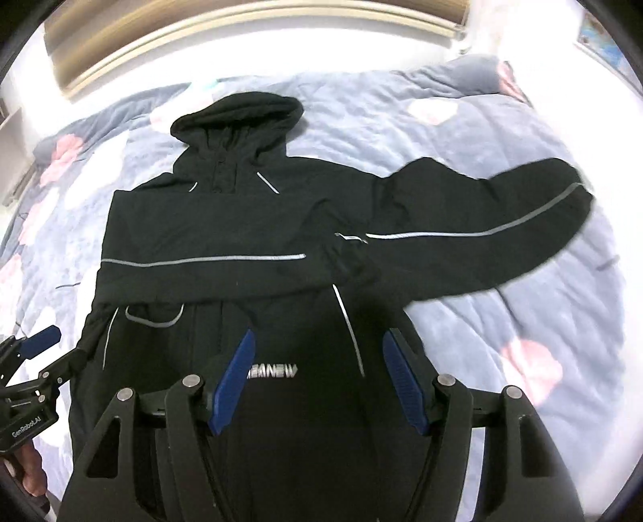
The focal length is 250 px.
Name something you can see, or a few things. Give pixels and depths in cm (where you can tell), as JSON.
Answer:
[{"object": "white logo", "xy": [273, 371], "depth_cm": 27.1}, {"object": "pale wooden headboard", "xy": [244, 15]}, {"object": "blue-grey quilt", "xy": [461, 133], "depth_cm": 41.7}]

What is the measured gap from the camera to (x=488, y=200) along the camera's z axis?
1.161 feet

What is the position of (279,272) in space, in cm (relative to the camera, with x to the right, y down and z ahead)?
(-5.7, 0.6, 32.8)

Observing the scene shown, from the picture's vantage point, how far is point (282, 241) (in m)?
0.349

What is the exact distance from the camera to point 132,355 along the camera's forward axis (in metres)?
0.261

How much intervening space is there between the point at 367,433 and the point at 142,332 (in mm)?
326

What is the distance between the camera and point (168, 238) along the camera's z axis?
347mm

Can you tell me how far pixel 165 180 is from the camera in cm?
39.0

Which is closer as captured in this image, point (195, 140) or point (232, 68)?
point (195, 140)

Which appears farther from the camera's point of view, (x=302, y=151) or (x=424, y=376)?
(x=302, y=151)

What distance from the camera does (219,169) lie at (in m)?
0.403

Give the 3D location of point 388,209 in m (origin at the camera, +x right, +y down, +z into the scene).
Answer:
(0.102, -0.091, 0.363)

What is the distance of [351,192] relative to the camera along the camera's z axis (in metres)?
0.387

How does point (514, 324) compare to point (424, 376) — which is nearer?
point (424, 376)

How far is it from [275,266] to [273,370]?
13.8 cm

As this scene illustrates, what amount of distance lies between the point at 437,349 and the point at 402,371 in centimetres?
24.9

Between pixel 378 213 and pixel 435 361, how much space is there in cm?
23.1

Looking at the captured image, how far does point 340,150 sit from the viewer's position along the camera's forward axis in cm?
45.4
